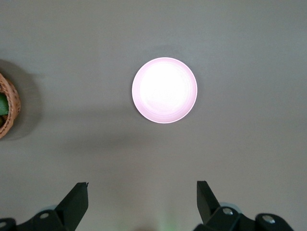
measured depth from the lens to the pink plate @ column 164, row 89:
573 millimeters
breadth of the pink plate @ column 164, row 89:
200 millimeters
